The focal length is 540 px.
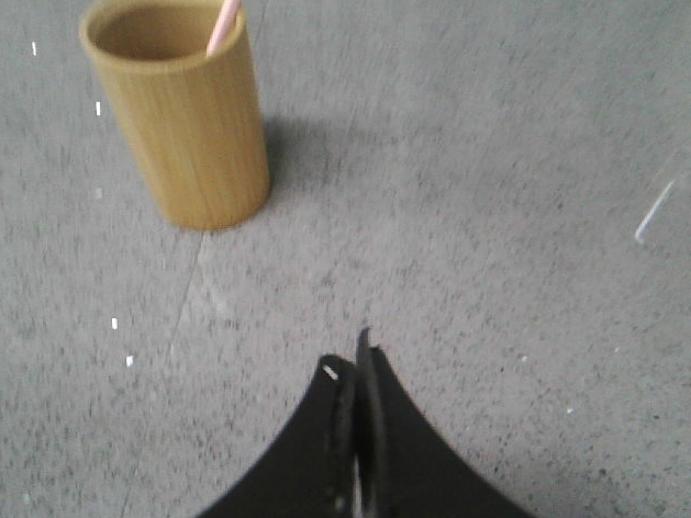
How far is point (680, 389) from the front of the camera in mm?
298

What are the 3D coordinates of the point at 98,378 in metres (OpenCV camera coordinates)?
(-0.136, 0.065, 0.300)

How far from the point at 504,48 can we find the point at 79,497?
0.447 metres

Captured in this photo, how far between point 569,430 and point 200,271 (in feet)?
0.749

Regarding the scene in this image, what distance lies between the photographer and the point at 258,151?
33.7 cm

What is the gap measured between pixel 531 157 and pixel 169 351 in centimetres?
28.0

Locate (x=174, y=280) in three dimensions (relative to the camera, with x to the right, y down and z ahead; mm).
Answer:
(-106, 13, 335)

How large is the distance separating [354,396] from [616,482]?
0.236 m

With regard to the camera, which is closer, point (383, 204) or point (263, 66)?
point (383, 204)

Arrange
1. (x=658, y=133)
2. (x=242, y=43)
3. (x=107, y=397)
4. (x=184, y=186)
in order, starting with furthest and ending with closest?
1. (x=658, y=133)
2. (x=184, y=186)
3. (x=107, y=397)
4. (x=242, y=43)

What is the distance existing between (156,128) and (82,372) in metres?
0.140

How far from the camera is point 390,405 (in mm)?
90

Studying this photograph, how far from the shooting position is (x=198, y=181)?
12.43 inches

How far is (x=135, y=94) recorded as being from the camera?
0.263 m

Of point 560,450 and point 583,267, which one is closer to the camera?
point 560,450

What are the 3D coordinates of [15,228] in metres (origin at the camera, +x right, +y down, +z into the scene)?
(-0.216, -0.020, 0.357)

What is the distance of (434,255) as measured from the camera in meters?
0.346

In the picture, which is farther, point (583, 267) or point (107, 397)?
point (583, 267)

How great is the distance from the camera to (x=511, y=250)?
34.8cm

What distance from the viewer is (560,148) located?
39.9 centimetres

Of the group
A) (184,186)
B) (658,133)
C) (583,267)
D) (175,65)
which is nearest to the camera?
(175,65)

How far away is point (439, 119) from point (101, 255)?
0.261 m

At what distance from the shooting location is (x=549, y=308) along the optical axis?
32.5cm
